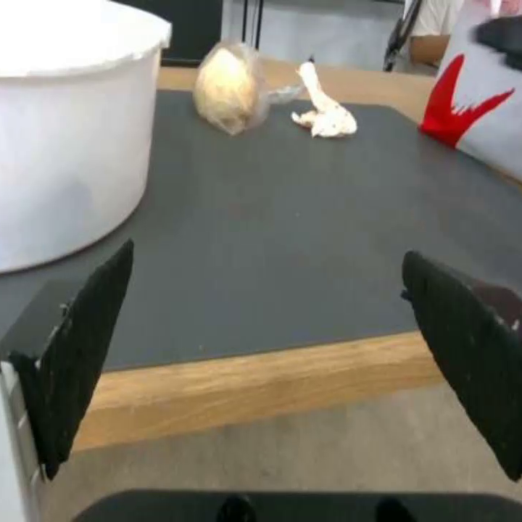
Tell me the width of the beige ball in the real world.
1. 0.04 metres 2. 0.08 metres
2
